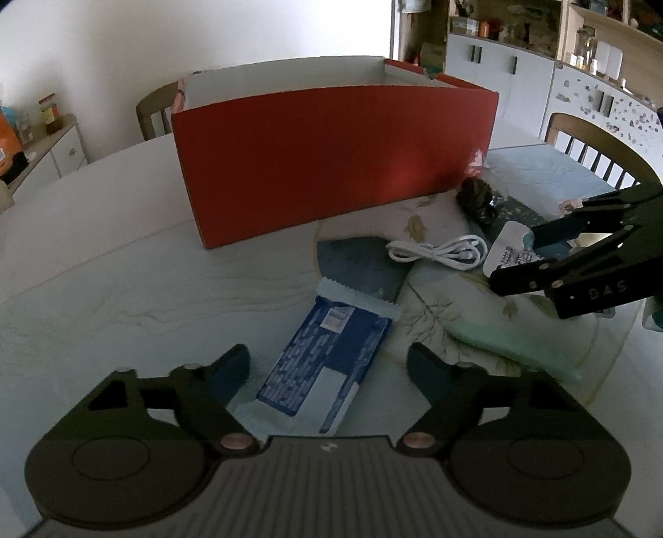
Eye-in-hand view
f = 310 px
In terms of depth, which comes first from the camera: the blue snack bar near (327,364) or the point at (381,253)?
blue snack bar near (327,364)

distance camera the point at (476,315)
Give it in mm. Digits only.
179

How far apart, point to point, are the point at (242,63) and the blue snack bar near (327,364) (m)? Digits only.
1.133

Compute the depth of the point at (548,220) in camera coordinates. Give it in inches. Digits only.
10.2

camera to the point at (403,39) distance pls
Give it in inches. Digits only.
89.9

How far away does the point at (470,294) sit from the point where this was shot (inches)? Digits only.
7.5

